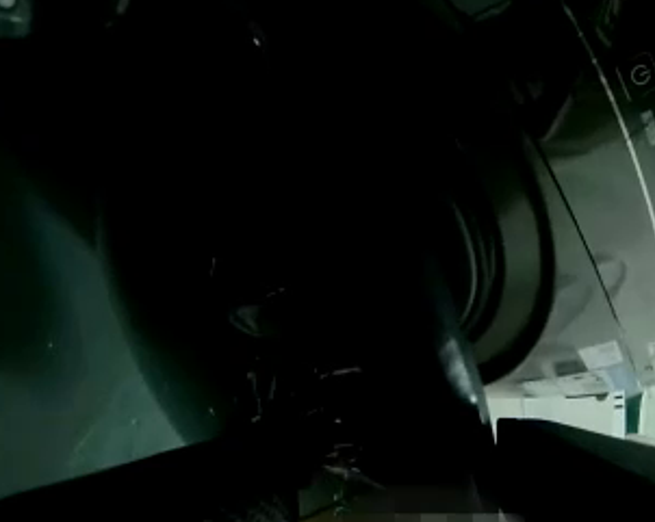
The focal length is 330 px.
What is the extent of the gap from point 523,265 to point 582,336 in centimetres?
9.2

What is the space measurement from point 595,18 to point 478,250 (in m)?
0.154

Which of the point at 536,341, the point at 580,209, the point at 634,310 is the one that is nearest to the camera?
the point at 580,209

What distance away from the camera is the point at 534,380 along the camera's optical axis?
10.86 inches

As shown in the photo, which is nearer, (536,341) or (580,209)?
(580,209)

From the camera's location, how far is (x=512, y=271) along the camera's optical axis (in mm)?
205

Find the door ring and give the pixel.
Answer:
[506,267]

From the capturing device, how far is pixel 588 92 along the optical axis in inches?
4.41

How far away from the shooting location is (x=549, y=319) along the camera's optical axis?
21.4 cm

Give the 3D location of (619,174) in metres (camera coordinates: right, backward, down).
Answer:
(0.147, -0.126, -0.047)

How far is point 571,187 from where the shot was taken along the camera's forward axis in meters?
0.145

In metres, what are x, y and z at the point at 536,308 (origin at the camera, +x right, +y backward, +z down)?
(0.157, -0.214, 0.036)

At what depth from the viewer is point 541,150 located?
14.3 cm

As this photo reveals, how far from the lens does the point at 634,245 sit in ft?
0.470

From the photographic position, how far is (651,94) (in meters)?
0.095

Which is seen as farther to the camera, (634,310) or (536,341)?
(536,341)

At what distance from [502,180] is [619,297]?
0.123m

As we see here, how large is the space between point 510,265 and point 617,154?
102 mm
